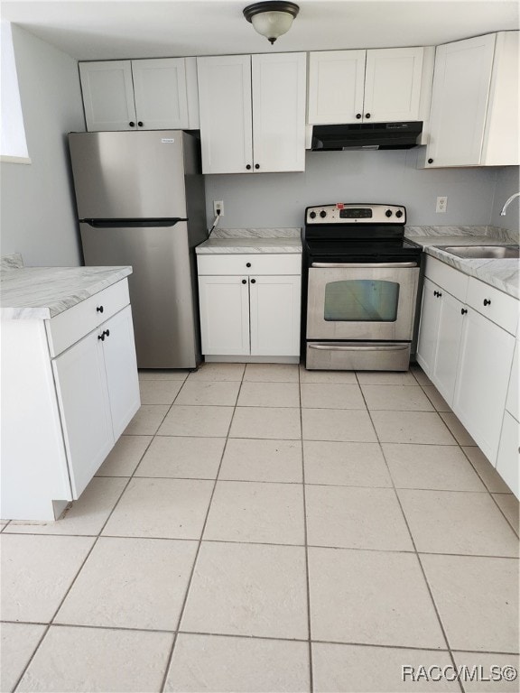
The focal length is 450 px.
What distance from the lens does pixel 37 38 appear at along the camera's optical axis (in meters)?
2.49

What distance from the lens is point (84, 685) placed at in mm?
1175

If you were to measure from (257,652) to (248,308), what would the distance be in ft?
7.15

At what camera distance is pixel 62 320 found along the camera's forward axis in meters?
1.58

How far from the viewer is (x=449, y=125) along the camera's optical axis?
2820 millimetres

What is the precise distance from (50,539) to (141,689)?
0.72 m

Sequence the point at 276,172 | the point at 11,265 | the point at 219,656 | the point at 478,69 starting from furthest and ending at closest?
the point at 276,172 > the point at 478,69 > the point at 11,265 > the point at 219,656

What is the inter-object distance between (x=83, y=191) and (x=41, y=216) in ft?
1.31

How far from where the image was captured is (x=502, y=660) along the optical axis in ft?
4.01

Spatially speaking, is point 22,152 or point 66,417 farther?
point 22,152

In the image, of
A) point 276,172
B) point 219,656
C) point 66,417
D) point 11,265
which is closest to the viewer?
point 219,656

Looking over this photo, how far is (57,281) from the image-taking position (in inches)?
75.2

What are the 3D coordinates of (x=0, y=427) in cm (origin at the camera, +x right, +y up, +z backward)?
(-94, -29, -163)

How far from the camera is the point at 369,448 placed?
2211 mm

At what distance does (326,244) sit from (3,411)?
2.22 m

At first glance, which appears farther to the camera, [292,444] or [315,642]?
[292,444]

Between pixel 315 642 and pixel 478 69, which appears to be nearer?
pixel 315 642

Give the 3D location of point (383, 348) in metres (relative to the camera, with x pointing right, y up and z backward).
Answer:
(0.83, -0.02, -3.05)

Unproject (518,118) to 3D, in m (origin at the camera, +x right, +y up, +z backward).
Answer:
(1.51, 1.33, -2.64)

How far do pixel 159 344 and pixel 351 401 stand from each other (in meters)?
1.34

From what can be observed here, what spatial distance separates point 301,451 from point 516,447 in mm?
930

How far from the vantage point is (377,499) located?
6.09ft

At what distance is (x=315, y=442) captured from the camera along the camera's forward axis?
7.47ft
